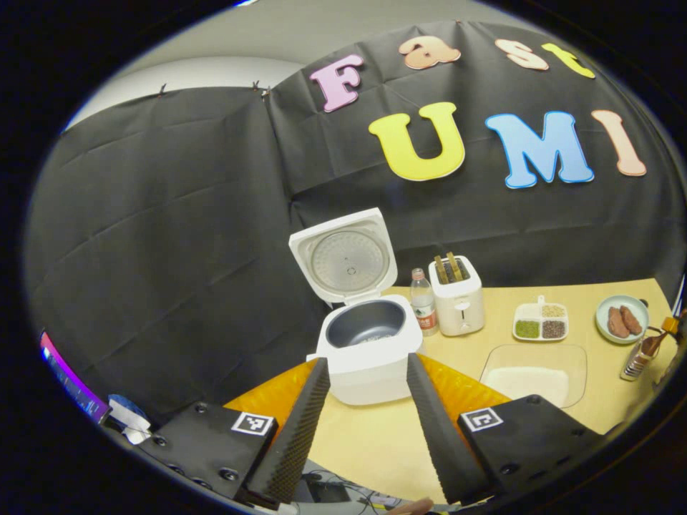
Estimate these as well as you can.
Find the depth of the surface at (338, 219). Give it in inches. Just the number.

23

Is distance camera to the surface at (351, 258) smaller than 60 in?

yes

What is the distance between the camera and the surface at (197, 310), in inches? Just the number.

30

